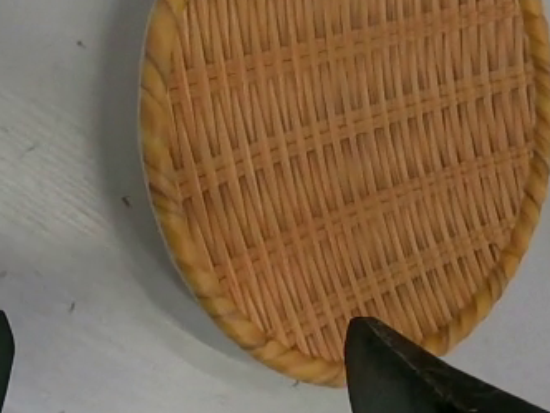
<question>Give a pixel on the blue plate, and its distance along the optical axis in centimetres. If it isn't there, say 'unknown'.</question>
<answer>unknown</answer>
<question>Find a woven orange plate and give the pixel. If it isn't there, say 'unknown'.</question>
<answer><352, 118></answer>
<question>Range to the spot at pixel <444, 57>?</question>
<answer>roughly 24.9 cm</answer>
